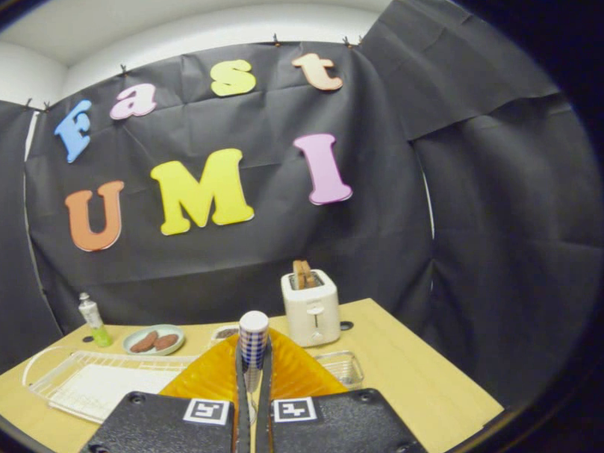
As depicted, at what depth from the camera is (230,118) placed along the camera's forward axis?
82.6 centimetres

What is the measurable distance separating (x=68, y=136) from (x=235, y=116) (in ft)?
2.729

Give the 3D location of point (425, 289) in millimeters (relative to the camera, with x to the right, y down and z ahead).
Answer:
(575, 309, 946)

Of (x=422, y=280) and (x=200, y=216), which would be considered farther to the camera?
(x=422, y=280)

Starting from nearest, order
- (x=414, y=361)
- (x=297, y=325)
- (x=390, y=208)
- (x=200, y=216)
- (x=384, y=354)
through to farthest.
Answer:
1. (x=414, y=361)
2. (x=384, y=354)
3. (x=297, y=325)
4. (x=200, y=216)
5. (x=390, y=208)

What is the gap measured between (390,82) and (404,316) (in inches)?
47.62

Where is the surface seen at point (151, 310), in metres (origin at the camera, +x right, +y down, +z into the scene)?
(-0.556, 0.366, 0.730)

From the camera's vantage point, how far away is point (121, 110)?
0.713 m

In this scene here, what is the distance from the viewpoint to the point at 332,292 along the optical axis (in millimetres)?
525

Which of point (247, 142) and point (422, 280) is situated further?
point (422, 280)

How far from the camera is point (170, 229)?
2.535 ft

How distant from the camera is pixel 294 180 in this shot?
0.862 meters

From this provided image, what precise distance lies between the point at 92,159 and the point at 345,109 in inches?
43.26

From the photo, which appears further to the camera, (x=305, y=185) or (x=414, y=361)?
(x=305, y=185)

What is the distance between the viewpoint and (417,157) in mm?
920

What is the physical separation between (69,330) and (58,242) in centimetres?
48.5

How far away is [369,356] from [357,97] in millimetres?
1067

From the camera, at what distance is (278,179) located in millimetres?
857

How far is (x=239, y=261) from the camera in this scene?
81.2 centimetres

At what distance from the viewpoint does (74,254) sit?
0.648 m

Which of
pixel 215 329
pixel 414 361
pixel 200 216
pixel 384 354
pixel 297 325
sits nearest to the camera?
pixel 414 361

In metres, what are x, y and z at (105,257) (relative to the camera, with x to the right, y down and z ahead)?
(-0.752, 0.133, 0.697)

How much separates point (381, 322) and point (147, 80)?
145.4cm
